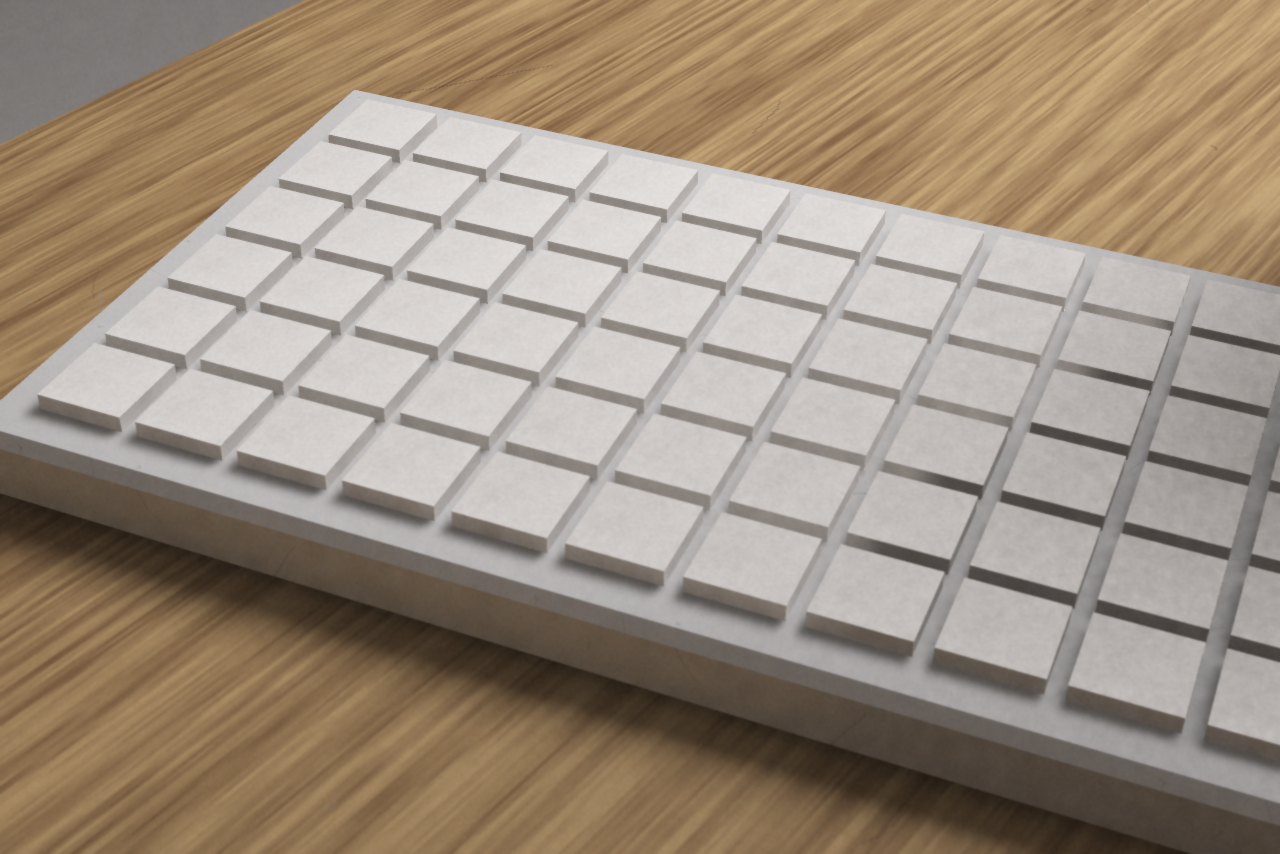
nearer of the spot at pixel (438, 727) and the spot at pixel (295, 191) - the spot at pixel (438, 727)
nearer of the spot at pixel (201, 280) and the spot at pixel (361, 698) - the spot at pixel (361, 698)
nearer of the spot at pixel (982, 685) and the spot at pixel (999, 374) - the spot at pixel (982, 685)
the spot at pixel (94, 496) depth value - 32 centimeters
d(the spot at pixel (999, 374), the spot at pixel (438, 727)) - 11 centimeters
